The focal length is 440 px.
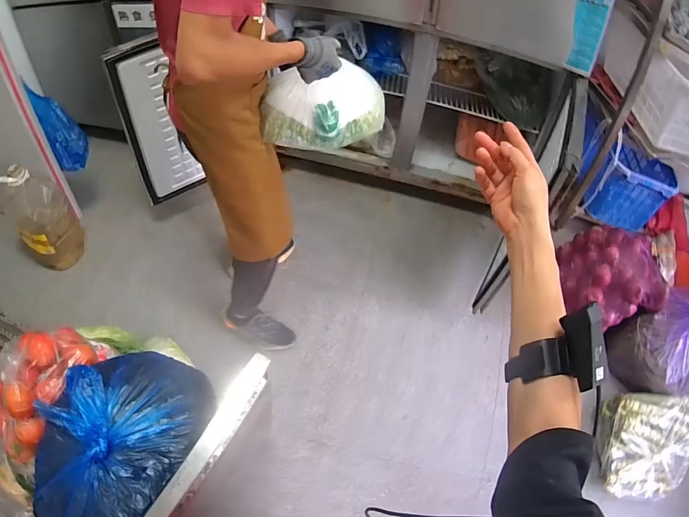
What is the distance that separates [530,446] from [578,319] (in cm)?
11.8

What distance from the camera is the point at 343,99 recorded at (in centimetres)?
95.0

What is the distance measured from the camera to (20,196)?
1.260 m

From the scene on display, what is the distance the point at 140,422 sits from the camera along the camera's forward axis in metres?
0.657

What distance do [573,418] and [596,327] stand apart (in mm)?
85

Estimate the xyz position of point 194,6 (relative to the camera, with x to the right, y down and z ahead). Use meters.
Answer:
(-0.212, -0.397, 0.568)

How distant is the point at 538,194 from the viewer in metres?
0.430

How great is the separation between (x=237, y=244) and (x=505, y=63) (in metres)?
1.245

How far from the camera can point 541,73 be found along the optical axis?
62.29 inches

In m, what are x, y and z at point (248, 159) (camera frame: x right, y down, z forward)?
(-0.207, -0.219, 0.922)

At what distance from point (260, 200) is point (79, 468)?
70.8cm

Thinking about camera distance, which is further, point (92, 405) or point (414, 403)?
point (414, 403)

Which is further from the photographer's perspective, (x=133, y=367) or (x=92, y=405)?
(x=133, y=367)

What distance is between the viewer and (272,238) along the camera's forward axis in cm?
111.8

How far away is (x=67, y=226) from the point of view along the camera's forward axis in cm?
146.0

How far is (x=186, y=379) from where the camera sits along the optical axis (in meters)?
0.745

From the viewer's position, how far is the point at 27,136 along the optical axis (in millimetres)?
1220

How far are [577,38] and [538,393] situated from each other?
1.310 metres

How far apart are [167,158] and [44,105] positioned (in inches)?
22.29

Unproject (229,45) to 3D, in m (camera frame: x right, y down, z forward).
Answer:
(-0.168, -0.340, 0.615)
